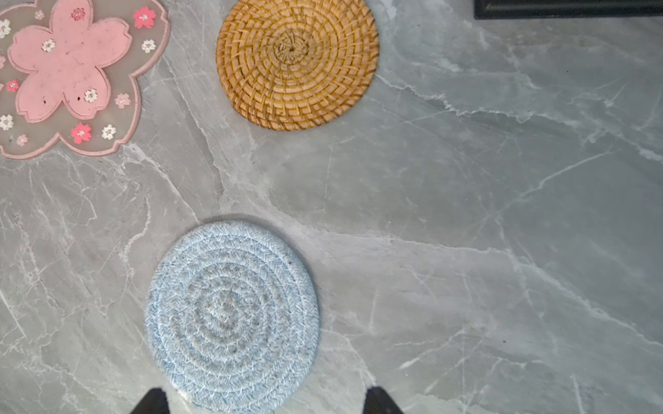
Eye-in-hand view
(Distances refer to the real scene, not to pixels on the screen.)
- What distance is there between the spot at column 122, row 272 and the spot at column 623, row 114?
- About 12.3 inches
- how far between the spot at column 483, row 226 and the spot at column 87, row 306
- About 9.8 inches
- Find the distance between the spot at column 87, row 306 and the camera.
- About 8.0 inches
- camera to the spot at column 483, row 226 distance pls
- About 8.8 inches
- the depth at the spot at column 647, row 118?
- About 9.3 inches
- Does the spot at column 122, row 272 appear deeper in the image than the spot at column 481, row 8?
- Nope
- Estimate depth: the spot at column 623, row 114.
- About 9.3 inches
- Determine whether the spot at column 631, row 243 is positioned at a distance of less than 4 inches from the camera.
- Nope
